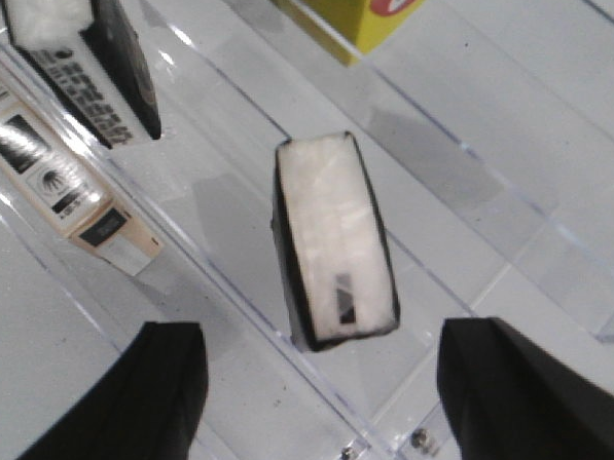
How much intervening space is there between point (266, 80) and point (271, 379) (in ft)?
0.57

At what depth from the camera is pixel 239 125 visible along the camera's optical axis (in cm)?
29.9

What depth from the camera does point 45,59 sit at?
0.15m

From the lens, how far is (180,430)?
93 mm

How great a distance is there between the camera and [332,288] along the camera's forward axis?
124 mm

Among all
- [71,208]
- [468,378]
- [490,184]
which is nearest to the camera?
[468,378]

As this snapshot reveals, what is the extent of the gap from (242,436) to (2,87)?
189 mm

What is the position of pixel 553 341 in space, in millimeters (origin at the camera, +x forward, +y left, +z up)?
(277, -134, -60)

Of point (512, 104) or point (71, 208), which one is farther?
point (512, 104)

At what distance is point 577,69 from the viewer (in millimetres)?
324

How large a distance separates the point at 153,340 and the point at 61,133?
12.9 centimetres

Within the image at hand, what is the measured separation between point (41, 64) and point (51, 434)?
0.369 ft

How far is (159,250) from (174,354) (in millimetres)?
179

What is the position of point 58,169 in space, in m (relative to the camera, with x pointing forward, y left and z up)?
(0.194, 0.094, 0.023)

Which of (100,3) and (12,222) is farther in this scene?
(12,222)

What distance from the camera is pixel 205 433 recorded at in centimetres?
25.4

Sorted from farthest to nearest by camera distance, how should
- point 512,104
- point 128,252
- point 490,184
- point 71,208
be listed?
1. point 512,104
2. point 128,252
3. point 71,208
4. point 490,184

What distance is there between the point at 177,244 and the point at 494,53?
0.23 m

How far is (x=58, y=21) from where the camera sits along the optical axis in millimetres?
142

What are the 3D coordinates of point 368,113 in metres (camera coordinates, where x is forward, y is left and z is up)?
(0.140, -0.017, 0.032)

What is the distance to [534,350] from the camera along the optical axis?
0.10m

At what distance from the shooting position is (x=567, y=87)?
0.32m
